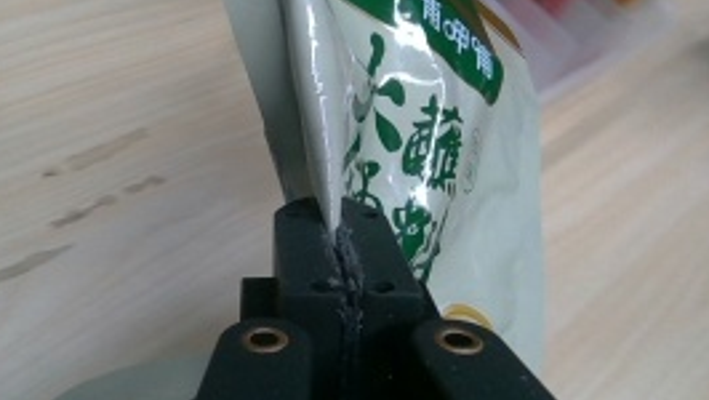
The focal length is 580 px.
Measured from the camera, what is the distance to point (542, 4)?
1.014 feet

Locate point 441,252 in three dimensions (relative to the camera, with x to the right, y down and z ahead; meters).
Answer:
(0.021, 0.013, 0.151)

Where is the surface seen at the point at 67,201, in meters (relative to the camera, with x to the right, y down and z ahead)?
(-0.123, 0.000, 0.233)

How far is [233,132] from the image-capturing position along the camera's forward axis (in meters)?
0.280

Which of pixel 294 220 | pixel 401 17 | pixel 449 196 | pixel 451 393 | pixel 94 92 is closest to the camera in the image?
pixel 451 393

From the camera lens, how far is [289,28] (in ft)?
0.318

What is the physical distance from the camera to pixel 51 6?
11.13 inches

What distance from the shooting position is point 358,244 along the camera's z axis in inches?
3.69

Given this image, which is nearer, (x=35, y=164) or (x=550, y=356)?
(x=35, y=164)

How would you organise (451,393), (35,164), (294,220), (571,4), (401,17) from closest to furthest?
(451,393), (294,220), (401,17), (35,164), (571,4)

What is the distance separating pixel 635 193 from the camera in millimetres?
348

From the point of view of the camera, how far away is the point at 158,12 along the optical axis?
0.304m

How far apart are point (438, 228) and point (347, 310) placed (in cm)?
7.0

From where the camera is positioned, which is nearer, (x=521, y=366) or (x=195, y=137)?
(x=521, y=366)

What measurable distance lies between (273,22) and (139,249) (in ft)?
0.532

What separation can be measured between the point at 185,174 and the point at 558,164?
20.7cm

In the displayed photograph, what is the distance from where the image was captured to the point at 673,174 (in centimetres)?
36.7

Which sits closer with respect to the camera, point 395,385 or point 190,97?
point 395,385

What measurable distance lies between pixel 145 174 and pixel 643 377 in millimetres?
248

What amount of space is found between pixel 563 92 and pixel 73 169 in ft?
0.928

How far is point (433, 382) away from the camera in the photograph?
0.220 feet

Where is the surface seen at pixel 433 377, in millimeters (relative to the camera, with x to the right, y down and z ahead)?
(9, 20, 68)

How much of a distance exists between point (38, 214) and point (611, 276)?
0.275 m
